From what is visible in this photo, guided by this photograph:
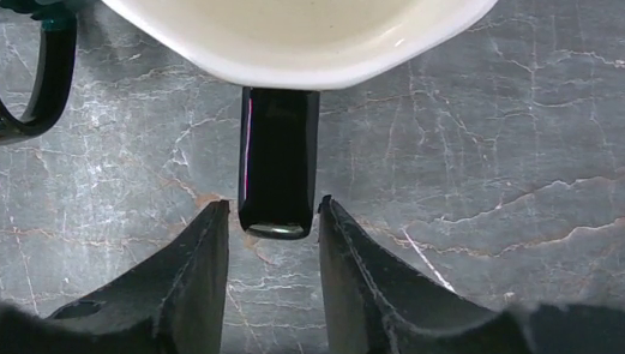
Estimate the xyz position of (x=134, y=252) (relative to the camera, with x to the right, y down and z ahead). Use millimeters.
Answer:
(-74, 31, 213)

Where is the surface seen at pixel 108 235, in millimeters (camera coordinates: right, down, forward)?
(-85, 24, 211)

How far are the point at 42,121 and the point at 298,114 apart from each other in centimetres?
8.1

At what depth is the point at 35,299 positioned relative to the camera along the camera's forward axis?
0.713 feet

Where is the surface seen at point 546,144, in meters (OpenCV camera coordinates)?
(0.090, -0.013, 0.206)

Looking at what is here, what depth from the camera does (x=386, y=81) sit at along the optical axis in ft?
0.65

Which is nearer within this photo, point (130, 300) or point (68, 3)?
point (130, 300)

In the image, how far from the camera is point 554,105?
20.2cm

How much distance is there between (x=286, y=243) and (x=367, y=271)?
0.403 ft

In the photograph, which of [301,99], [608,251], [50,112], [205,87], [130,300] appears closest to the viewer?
[130,300]

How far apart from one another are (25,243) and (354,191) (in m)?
0.14

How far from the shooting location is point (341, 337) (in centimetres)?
10.8

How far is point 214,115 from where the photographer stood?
0.650ft

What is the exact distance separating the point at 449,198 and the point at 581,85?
0.07 m

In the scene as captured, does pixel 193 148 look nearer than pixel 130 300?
No

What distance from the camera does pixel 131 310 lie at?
2.86 inches

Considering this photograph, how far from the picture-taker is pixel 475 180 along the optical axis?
0.686 ft

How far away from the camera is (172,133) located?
7.86 inches

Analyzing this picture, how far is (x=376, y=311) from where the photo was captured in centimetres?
7.4

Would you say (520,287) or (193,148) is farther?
(520,287)

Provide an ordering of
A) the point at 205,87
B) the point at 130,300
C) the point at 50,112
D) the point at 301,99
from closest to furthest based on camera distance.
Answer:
the point at 130,300 < the point at 301,99 < the point at 50,112 < the point at 205,87

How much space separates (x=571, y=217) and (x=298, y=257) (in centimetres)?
11.1

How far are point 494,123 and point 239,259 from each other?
0.12 metres
